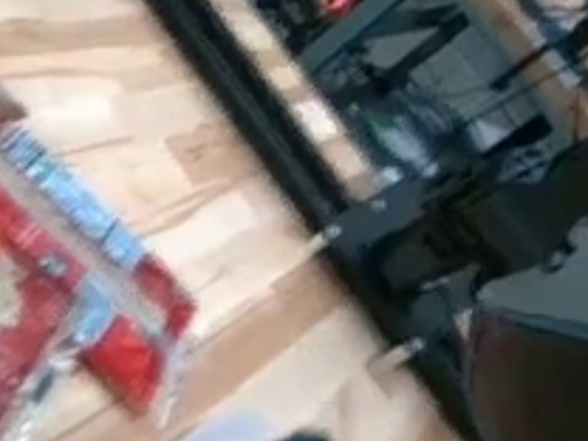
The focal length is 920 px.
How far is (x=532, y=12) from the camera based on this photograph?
2063 millimetres

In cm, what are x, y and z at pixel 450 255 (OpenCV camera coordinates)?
(11.4, 2.6, 72.6)

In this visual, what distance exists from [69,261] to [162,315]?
0.07m

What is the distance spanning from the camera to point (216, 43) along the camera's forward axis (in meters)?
0.83

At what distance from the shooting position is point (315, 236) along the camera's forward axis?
790mm

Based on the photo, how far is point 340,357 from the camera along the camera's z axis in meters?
0.72

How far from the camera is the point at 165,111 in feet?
2.37

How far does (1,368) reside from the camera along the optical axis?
0.43 meters

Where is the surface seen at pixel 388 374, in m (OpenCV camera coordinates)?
(0.071, 0.122, 0.760)

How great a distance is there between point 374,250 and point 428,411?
5.38 inches

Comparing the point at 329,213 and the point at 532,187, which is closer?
the point at 532,187

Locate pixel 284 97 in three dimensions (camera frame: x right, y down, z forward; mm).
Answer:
(-12, -116, 872)

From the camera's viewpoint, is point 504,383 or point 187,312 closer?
point 504,383

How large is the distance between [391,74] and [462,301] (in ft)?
8.83

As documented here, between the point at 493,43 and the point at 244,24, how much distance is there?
1215mm

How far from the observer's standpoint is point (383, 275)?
0.77 meters

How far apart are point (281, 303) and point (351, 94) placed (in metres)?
2.52

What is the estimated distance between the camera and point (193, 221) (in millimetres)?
667

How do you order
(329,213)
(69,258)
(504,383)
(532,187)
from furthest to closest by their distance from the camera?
(329,213) → (532,187) → (69,258) → (504,383)

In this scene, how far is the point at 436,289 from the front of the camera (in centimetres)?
76.8

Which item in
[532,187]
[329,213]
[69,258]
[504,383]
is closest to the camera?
[504,383]

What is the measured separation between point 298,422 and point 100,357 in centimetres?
18.1
